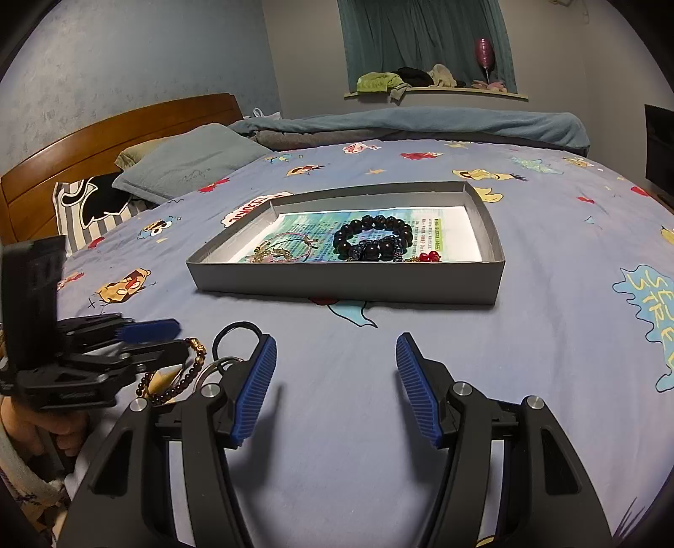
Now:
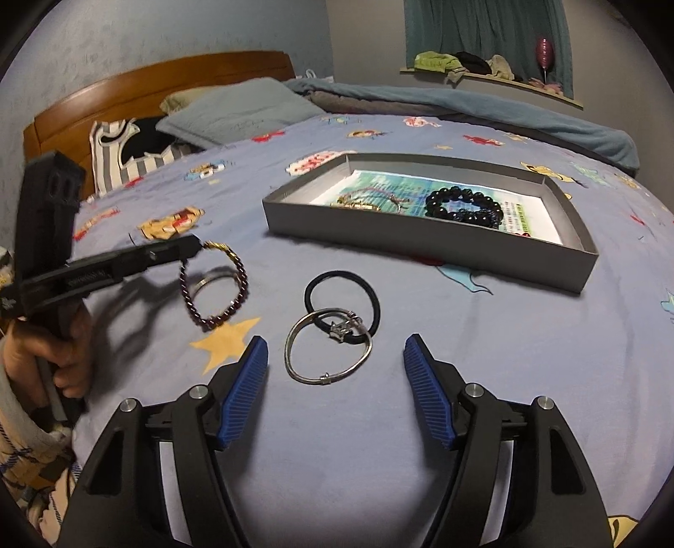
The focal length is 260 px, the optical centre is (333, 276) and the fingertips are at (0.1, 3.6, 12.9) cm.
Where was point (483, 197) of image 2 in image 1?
[394, 221]
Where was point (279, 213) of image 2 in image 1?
[201, 272]
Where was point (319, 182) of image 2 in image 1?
[243, 233]
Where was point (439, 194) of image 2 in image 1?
[348, 227]
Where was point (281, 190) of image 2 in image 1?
[204, 249]
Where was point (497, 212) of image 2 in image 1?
[405, 235]
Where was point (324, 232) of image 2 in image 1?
[235, 286]
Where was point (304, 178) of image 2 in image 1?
[228, 231]
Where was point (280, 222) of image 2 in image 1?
[204, 280]
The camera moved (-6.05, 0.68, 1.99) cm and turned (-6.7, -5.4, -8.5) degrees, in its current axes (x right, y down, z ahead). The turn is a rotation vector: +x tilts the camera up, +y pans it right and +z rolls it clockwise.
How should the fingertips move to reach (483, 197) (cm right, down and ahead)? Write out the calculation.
In image 1: (394, 221)
Lens distortion: too large to triangulate
Depth by eye ≈ 24.2 cm
Right of the camera ≈ 16.4 cm
Down from the camera ≈ -8.7 cm
Offset = (right, down, depth) − fingertips = (16.4, -8.7, 24.2) − (0.1, 3.6, 12.9) = (16.3, -12.3, 11.3) cm
If I closed now, would that point be between the fingertips? no
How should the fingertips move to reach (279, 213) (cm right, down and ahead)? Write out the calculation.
In image 1: (201, 272)
Lens distortion: too large to triangulate
Depth by eye ≈ 23.0 cm
Right of the camera ≈ -4.9 cm
Down from the camera ≈ -5.8 cm
Offset = (right, down, depth) − fingertips = (-4.9, -5.8, 23.0) − (0.1, 3.6, 12.9) = (-5.0, -9.4, 10.1) cm
If I closed now, would that point be between the fingertips? no
